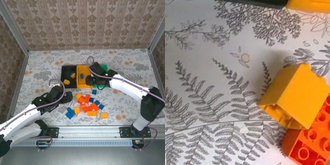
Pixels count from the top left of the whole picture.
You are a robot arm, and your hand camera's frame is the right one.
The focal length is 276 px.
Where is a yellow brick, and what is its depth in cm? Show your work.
Position in the image: (296, 94)
Endpoints: (273, 79), (321, 107)
Apparent size = sqrt((321 - 273)^2 + (107 - 79)^2) = 56 px
True size ≈ 4.2 cm
Depth = focal length * true size / apparent size = 276 * 4.2 / 56 = 20.7 cm
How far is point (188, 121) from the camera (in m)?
0.206
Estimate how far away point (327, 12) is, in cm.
22.3
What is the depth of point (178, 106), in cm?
20.6
